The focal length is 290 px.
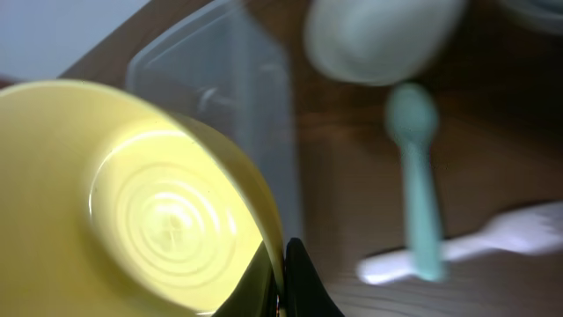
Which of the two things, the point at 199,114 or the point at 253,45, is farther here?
the point at 199,114

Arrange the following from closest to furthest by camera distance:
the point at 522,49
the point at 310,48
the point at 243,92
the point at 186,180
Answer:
the point at 186,180 → the point at 522,49 → the point at 310,48 → the point at 243,92

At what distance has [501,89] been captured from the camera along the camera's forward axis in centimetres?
21.2

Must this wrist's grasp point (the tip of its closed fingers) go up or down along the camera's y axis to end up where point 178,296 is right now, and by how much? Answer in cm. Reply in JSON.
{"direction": "down", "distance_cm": 2.9}

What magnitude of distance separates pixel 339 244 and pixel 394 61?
178mm

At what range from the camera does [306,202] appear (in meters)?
0.295

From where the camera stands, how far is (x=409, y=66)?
0.829 ft

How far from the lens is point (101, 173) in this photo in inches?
5.22

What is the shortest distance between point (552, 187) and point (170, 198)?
0.241 m

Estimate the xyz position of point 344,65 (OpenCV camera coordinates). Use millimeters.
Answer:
(66, -93, 288)

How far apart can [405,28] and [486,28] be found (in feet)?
0.201

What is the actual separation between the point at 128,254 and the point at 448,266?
8.72 inches

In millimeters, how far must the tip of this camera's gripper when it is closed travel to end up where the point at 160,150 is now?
69

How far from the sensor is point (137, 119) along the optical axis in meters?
0.120

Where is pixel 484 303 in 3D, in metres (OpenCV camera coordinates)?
(0.148, 0.105, 0.203)

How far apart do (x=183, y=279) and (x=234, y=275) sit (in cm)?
2.6

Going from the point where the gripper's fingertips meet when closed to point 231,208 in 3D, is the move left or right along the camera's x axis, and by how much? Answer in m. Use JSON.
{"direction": "left", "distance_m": 0.020}

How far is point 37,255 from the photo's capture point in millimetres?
124

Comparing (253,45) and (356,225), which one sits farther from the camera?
(253,45)

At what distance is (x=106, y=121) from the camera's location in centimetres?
12.1

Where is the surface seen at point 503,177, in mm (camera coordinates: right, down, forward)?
(163, 15, 205)

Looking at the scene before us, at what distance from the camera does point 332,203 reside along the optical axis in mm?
278

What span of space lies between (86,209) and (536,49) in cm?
30.3

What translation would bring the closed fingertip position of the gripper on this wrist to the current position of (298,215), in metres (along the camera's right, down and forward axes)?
(0.021, 0.026, 0.203)

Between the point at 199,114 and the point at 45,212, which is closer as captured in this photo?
the point at 45,212

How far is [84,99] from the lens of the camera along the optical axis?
0.372ft

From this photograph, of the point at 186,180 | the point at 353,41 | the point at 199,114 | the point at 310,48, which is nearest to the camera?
the point at 186,180
